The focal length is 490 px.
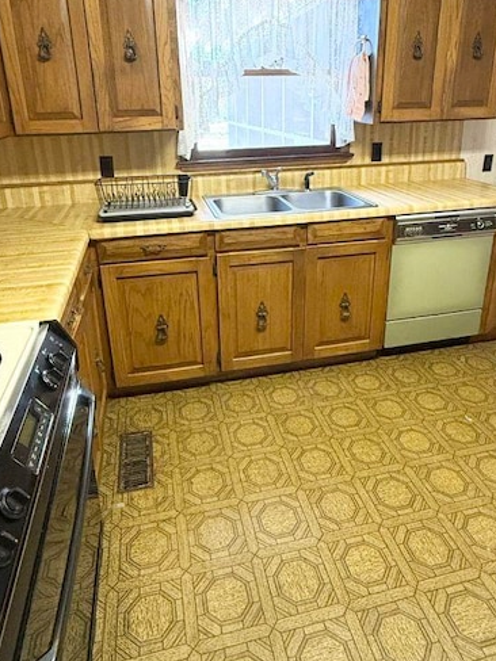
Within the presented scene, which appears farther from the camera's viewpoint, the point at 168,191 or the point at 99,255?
the point at 168,191

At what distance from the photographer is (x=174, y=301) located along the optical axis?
238 centimetres

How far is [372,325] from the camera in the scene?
274 cm

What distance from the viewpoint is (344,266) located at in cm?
252

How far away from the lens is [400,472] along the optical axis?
7.01ft

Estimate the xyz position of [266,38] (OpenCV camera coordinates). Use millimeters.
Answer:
(98, -1565, 2400)

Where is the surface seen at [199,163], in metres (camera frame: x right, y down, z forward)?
(-0.27, -0.95, 2.63)

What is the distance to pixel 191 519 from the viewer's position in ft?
6.42

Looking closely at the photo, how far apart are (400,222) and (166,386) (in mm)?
1491

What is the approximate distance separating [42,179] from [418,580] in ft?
8.00

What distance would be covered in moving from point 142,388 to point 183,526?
0.86 m

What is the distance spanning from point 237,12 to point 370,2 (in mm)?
704

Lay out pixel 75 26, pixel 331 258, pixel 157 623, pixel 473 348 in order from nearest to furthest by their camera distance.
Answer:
pixel 157 623, pixel 75 26, pixel 331 258, pixel 473 348

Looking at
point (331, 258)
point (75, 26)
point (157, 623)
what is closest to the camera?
point (157, 623)

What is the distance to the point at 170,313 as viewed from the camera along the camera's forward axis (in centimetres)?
240

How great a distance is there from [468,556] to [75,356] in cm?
146

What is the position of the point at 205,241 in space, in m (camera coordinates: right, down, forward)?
(-0.20, -0.44, 2.28)

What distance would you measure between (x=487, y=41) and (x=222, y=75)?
144 centimetres

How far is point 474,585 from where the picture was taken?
67.0 inches

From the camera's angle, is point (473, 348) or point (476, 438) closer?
point (476, 438)

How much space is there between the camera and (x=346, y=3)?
2.40 m

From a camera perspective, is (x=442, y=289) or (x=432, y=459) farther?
(x=442, y=289)

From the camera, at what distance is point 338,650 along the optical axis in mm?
1547
